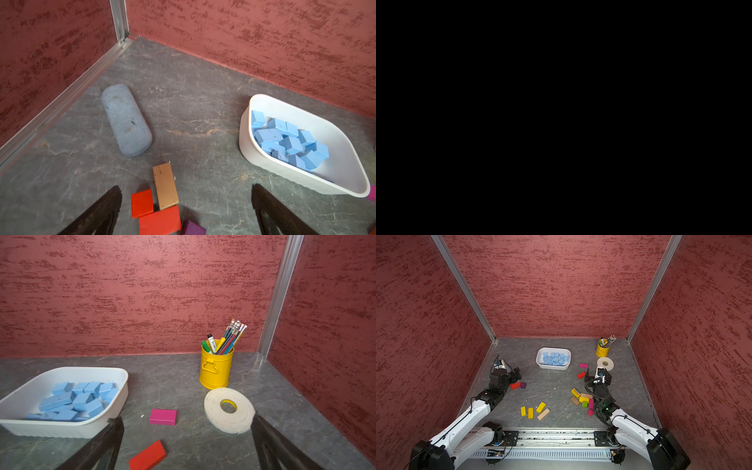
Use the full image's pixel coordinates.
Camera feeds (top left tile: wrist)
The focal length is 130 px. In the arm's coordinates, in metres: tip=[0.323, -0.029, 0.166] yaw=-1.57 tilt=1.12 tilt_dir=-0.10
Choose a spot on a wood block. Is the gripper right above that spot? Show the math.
Wood block: pixel (165, 185)
Going straight down, the gripper lands at: (168, 206)
Error right in the picture ≈ -0.007 m
Error up in the picture ≈ 0.027 m
Picture right, in the arm's axes = (cos(yaw), sin(yaw)) = (cos(-1.57), sin(-1.57)) = (0.001, -1.000)
Picture up, in the arm's axes = (-sin(yaw), cos(yaw)) = (1.000, 0.001)
Move = error right × picture right + error up × picture up = -0.007 × (0.001, -1.000) + 0.027 × (1.000, 0.001) = (0.027, 0.007) m
Goal = tip + move = (0.323, -0.029) + (0.027, 0.007) = (0.350, -0.022) m
Distance to move = √(0.027² + 0.007²) = 0.028 m
Lined up (within 0.02 m)? 0.028 ≥ 0.02, so no
